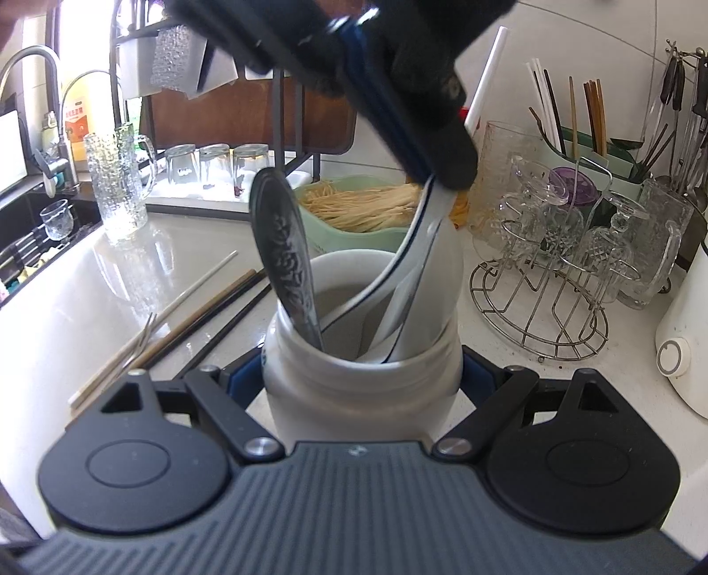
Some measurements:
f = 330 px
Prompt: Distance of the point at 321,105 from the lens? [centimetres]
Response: 41.3 centimetres.

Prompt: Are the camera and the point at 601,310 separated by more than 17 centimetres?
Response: Yep.

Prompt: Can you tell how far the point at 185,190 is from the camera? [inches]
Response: 19.0 inches.

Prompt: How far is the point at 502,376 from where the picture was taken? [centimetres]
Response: 8.8 centimetres.

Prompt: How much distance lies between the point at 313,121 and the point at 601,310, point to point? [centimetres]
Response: 44.7 centimetres.

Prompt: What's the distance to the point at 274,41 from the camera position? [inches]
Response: 2.8 inches.

